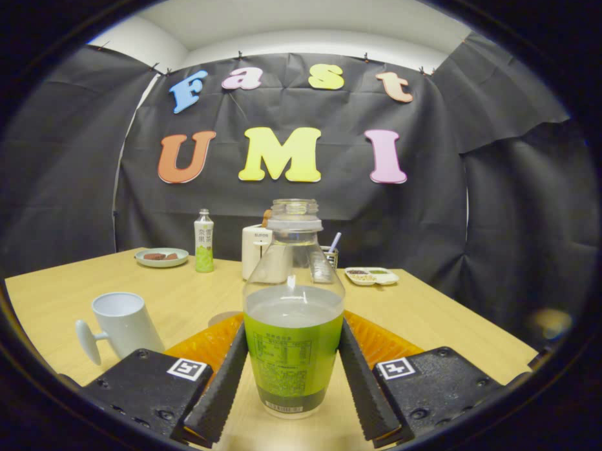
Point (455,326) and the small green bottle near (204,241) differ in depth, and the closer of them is point (455,326).
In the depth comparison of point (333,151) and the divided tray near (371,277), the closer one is the divided tray near (371,277).
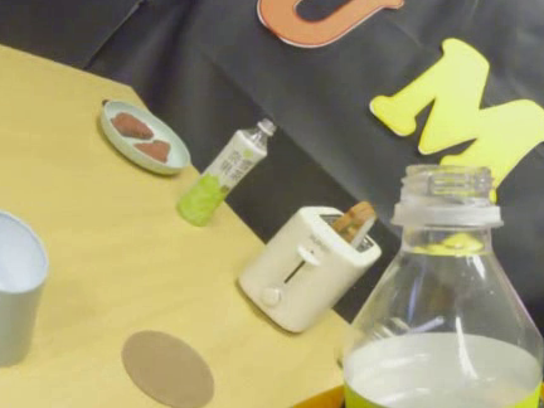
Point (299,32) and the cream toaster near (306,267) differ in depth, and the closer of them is the cream toaster near (306,267).
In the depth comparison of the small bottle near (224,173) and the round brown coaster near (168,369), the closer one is the round brown coaster.
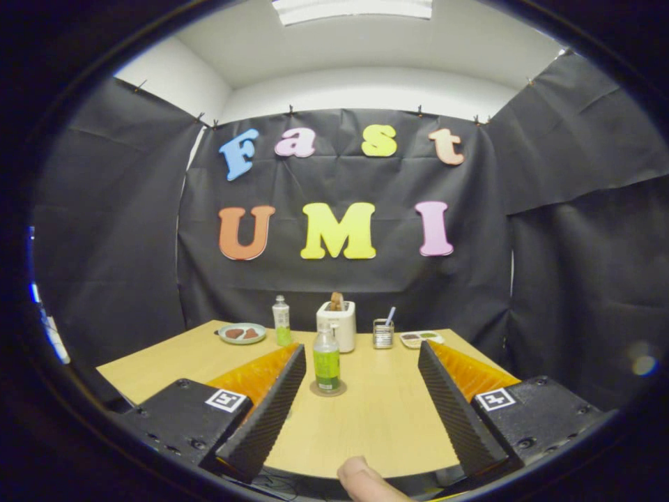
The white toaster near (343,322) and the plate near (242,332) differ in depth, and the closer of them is the white toaster.
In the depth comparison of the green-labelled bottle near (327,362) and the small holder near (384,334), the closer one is the green-labelled bottle.
